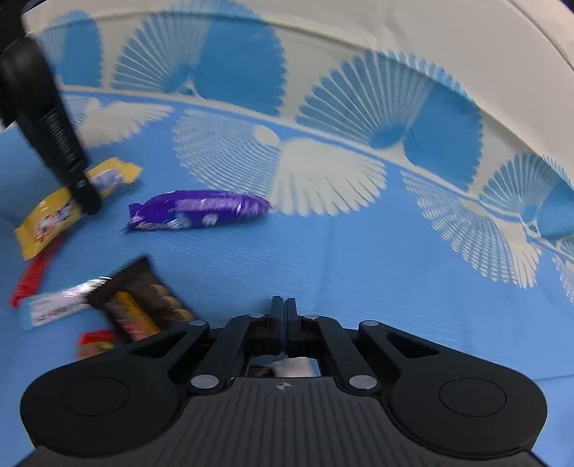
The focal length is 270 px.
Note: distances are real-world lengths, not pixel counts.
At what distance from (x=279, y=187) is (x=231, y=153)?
0.068 meters

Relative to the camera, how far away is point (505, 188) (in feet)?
0.981

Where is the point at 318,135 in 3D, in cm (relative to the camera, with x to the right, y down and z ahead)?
(3.8, -12.8, 30.3)

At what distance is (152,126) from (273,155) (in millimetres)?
154

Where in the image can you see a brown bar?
[143,301]

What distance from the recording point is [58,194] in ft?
0.511

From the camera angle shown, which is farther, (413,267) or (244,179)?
(244,179)

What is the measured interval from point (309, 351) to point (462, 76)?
0.358 metres

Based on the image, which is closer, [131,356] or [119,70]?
[131,356]

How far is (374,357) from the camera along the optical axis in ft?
0.245

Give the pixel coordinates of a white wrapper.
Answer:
(57,305)

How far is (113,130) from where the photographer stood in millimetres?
259

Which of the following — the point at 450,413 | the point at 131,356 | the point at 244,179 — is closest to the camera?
the point at 450,413

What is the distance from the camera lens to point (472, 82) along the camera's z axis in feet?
0.772

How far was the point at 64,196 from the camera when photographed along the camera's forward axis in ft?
0.514

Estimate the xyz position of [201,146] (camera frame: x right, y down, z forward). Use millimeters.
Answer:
(-89, -101, 259)

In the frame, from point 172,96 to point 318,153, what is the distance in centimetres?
21.6

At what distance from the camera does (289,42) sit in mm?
252

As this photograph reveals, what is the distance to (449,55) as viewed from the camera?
0.224 metres
